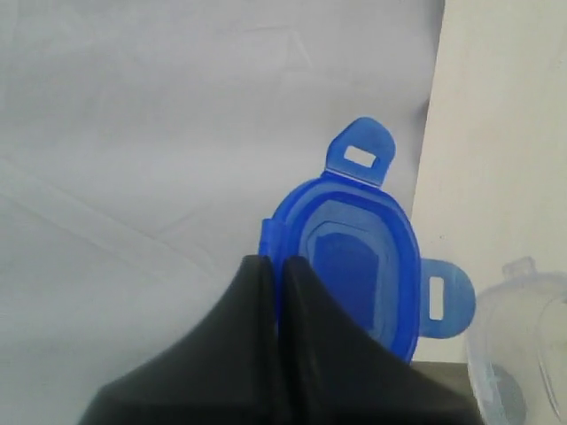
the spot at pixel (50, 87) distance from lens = 413 mm
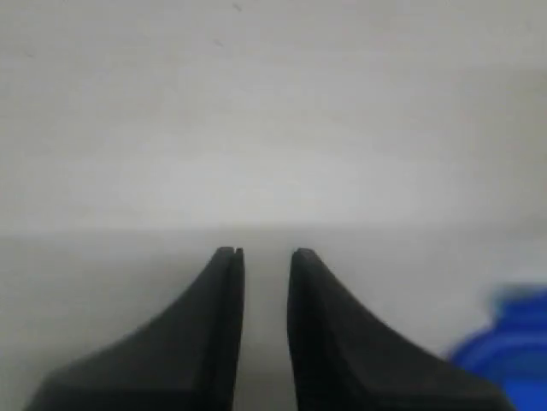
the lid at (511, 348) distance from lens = 168 mm
